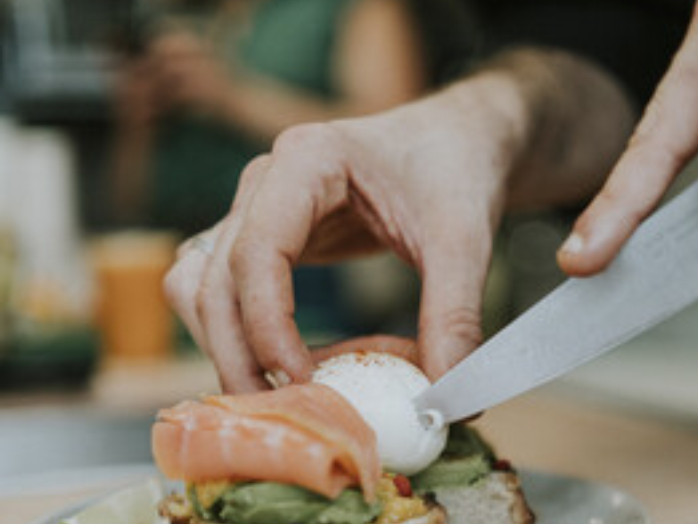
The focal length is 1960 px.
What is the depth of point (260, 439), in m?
0.691
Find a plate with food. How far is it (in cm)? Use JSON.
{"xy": [322, 522], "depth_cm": 70.2}
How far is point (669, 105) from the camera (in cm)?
74.0
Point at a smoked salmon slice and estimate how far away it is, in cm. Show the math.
Pixel: (271, 439)
Endpoints: (153, 434), (375, 445)
Apparent size = √((375 − 153)² + (445 − 434)²) = 222 px
Physical size ≈ 7.9 cm
Depth = focal length × physical size ÷ apparent size = 1960 × 7.9 ÷ 222 = 69.7 cm
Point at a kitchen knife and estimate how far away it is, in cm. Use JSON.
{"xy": [616, 298], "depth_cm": 73.8}
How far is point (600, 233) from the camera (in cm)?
72.4
